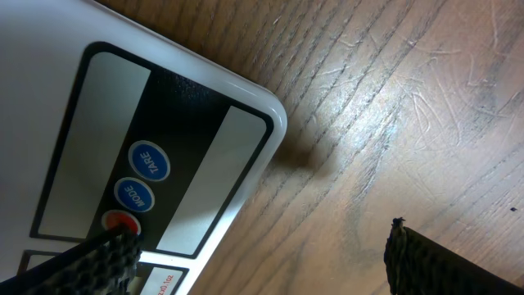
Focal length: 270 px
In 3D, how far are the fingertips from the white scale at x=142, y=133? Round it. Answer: 5 centimeters
